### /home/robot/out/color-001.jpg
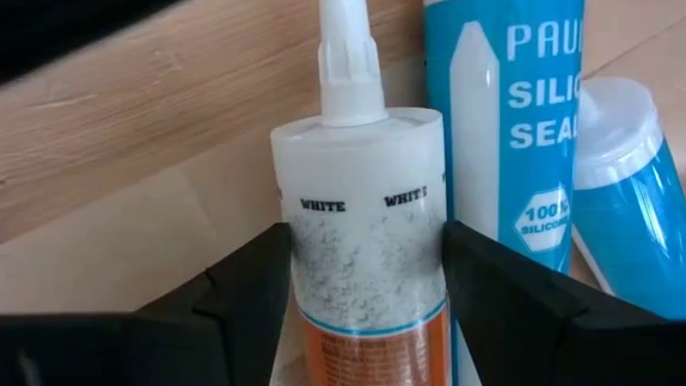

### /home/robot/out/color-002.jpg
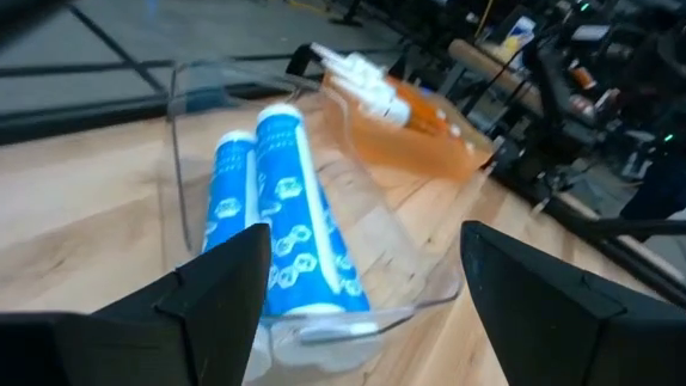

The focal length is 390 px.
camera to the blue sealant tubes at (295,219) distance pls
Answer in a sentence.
I'd estimate 272 millimeters.

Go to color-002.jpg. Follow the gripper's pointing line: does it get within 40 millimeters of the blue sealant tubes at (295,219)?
No.

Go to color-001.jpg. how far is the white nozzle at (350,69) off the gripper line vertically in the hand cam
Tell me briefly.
Target offset 47 millimeters up.

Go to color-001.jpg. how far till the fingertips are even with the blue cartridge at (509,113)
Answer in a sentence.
The blue cartridge at (509,113) is 17 millimeters ahead.

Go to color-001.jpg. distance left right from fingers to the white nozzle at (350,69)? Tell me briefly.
Around 6 millimeters left.

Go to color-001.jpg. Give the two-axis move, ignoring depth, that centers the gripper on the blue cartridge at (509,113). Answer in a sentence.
Jog 42 millimeters right and 34 millimeters up.

